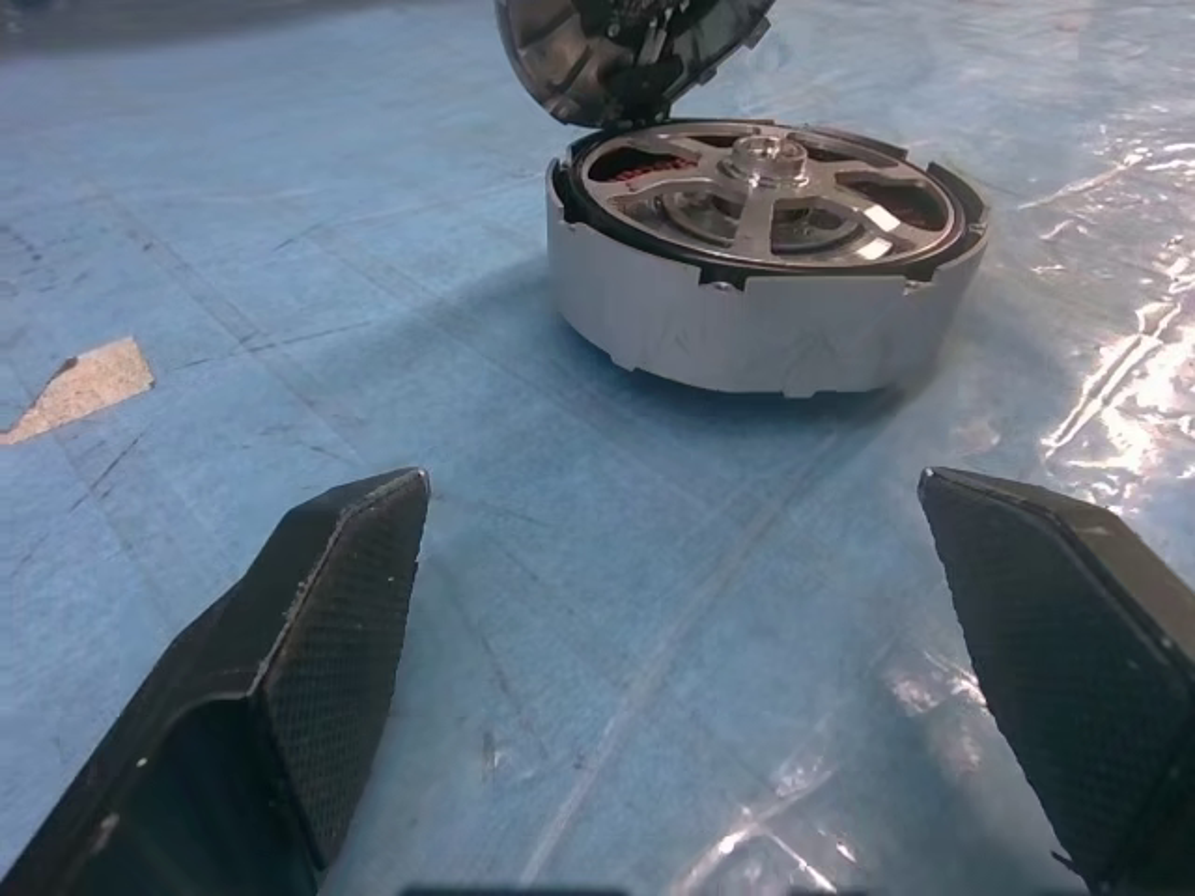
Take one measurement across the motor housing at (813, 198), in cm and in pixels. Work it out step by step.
Actual size ≈ 8.8 cm
Edges: (546, 198), (981, 198)
Apparent size = 981 − 546 = 435 px
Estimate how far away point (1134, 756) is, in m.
0.063
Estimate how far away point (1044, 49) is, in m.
0.397
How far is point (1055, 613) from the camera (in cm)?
7.4
